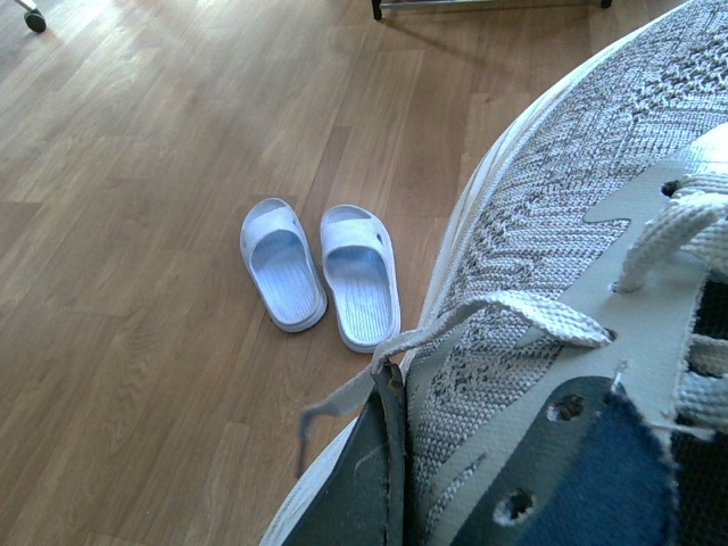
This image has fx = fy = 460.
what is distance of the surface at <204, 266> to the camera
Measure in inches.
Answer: 29.2 inches
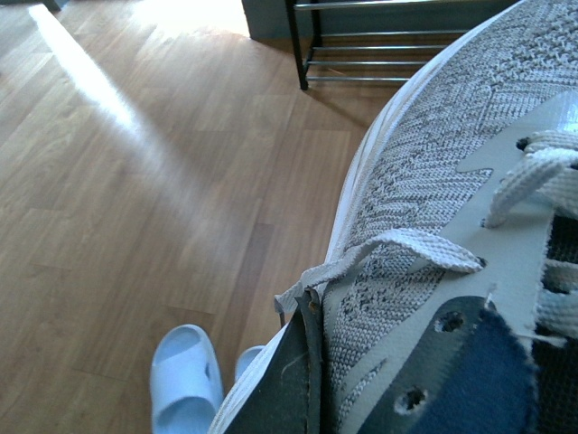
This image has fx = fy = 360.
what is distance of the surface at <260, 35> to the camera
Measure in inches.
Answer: 41.1 inches
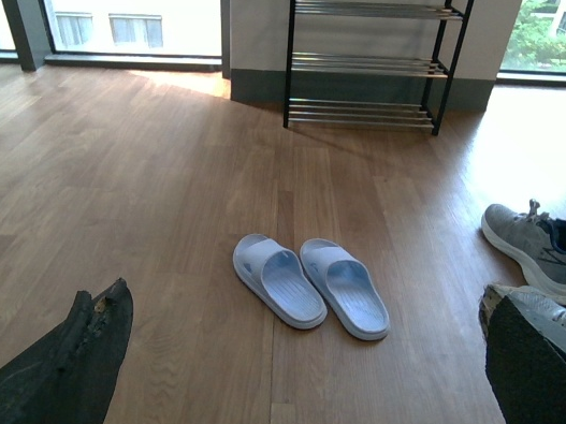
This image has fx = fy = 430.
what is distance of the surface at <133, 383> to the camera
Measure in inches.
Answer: 24.7 inches
